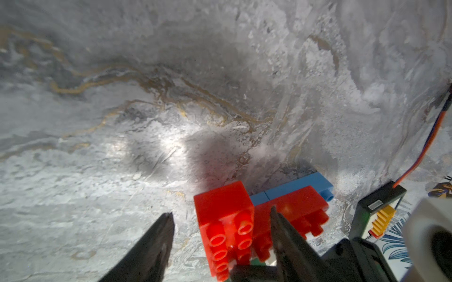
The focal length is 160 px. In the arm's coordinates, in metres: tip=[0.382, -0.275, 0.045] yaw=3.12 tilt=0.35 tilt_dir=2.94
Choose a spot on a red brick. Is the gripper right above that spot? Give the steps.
Red brick: at (224, 220)
Where the gripper would land: (222, 222)
Error right in the image ≈ 0.002 m
Error up in the image ≈ 0.002 m
Image right, in the arm's axes = (cos(yaw), sin(yaw)) = (cos(3.12), sin(3.12)) = (-1.000, 0.022)
Image up, in the arm's axes = (-sin(yaw), cos(yaw)) = (-0.022, -1.000)
Move = error right · image right + error up · image up = 0.002 · (-1.000, 0.022) + 0.002 · (-0.022, -1.000) = (-0.002, -0.002) m
New position = tip + move = (0.382, -0.275) + (-0.002, -0.002) = (0.380, -0.277) m
Distance to move = √((-0.002)² + (-0.002)²) = 0.003 m
Lined up (within 0.02 m)? 0.003 < 0.02, so yes
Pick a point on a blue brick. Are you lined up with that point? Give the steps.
Blue brick: at (305, 182)
Where the gripper would land: (222, 222)
Error right in the image ≈ 0.091 m
Error up in the image ≈ -0.021 m, after correcting for the viewing angle (in raw pixels, the point is above the landing spot)
Image right, in the arm's axes = (cos(yaw), sin(yaw)) = (cos(3.12), sin(3.12)) = (-1.000, 0.022)
Image up, in the arm's axes = (-sin(yaw), cos(yaw)) = (-0.022, -1.000)
Move = error right · image right + error up · image up = 0.091 · (-1.000, 0.022) + (-0.021) · (-0.022, -1.000) = (-0.091, 0.023) m
New position = tip + move = (0.382, -0.275) + (-0.091, 0.023) = (0.291, -0.252) m
Distance to move = √((-0.091)² + 0.023²) = 0.094 m
Lined up (within 0.02 m)? 0.094 ≥ 0.02, so no
